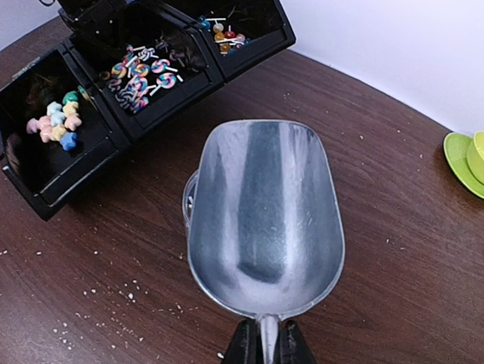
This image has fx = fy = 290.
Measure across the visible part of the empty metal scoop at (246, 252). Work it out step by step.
Physical size ≈ 5.8 cm
Opposite edges: (189, 252), (343, 252)
Apparent size = 343 - 189 = 154 px
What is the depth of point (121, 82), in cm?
34.0
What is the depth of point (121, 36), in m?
0.327
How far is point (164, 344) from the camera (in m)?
0.231
